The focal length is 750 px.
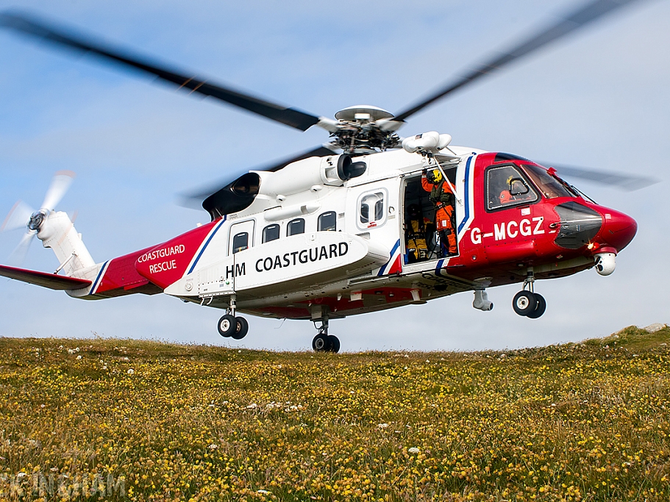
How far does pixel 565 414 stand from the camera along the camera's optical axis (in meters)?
10.9

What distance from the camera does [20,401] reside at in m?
12.3

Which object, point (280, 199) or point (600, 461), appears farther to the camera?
point (280, 199)

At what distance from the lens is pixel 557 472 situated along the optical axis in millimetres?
8151

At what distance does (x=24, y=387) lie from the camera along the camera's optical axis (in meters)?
13.8

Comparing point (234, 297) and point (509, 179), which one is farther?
point (234, 297)

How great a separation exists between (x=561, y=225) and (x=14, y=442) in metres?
12.6

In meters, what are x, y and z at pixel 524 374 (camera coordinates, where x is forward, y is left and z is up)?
(15.61, -3.94, -2.58)

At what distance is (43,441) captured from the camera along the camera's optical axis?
365 inches

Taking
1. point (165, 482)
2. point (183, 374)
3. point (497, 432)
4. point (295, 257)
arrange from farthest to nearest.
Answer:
1. point (295, 257)
2. point (183, 374)
3. point (497, 432)
4. point (165, 482)

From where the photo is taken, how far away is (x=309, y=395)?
1317 cm

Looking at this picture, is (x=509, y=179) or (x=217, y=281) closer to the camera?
(x=509, y=179)

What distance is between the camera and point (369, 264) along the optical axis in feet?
64.9

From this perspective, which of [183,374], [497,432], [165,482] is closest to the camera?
[165,482]

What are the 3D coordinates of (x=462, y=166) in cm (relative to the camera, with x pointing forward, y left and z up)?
(1898, -322, 214)

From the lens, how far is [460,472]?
818cm

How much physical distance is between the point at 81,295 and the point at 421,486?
2201cm

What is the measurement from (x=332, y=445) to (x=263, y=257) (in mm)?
12688

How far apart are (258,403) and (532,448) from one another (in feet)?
16.3

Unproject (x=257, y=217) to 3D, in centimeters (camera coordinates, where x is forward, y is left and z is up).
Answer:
(2262, 232, 102)

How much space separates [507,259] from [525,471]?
10.2m

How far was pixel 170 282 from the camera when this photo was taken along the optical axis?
24.4 metres

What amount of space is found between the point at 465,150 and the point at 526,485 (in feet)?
42.9
